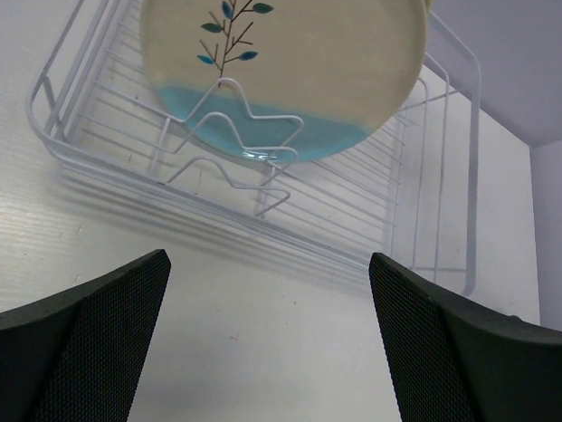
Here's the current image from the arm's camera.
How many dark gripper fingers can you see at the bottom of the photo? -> Two
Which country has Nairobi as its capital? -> Kenya
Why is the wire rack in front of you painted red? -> The wire rack is actually white, not red.
Has the rack located at [427, 177] got more than 73 cm of space between it and the camera? (Y/N) -> N
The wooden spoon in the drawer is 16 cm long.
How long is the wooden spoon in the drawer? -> 16 cm
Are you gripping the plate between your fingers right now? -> No, the plate is resting in the rack and your fingers aren't touching it.
